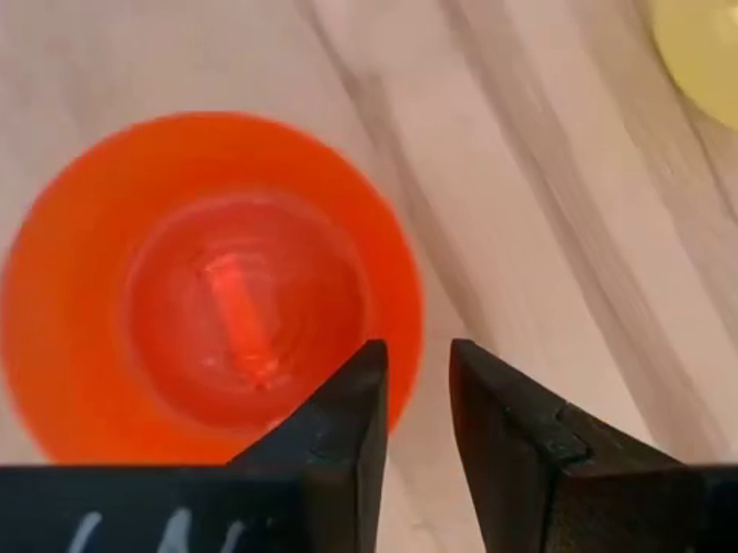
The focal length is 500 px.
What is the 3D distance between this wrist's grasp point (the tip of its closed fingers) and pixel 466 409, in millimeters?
18

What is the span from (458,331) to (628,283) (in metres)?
0.071

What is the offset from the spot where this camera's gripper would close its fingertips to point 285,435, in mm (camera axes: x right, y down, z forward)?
(-24, 0, -44)

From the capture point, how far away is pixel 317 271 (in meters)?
0.160

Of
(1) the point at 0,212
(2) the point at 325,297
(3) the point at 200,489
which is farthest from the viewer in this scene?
(1) the point at 0,212

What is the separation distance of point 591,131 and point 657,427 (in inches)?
4.74

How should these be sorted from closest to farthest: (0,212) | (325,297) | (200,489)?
(200,489), (325,297), (0,212)

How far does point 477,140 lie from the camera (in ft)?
0.633

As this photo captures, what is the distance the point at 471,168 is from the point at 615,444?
0.479ft

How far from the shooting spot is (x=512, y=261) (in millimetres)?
191

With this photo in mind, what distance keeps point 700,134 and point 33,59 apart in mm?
260

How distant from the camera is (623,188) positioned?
19.6cm

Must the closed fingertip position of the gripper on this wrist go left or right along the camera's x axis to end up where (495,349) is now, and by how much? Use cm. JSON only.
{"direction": "right", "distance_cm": 3.6}

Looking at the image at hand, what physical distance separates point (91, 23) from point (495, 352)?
196 millimetres

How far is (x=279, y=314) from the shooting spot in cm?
16.1

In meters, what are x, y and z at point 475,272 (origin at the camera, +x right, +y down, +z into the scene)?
(0.041, -0.001, 0.190)

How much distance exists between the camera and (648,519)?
0.041m

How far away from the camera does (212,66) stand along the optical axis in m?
0.188

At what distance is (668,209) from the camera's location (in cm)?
19.6

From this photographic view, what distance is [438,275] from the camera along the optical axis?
0.189 metres

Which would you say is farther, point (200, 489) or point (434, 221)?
point (434, 221)

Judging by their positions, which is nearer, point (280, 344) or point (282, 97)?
point (280, 344)

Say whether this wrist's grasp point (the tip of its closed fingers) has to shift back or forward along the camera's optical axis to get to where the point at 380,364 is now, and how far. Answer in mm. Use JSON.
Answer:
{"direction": "back", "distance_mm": 19}

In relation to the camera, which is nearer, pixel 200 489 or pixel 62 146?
pixel 200 489

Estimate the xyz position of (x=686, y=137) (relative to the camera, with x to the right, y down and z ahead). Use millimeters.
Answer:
(129, -57, 198)

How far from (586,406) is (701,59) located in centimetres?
14.5

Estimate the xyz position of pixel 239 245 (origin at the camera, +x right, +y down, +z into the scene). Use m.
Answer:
(-0.041, -0.010, 0.159)
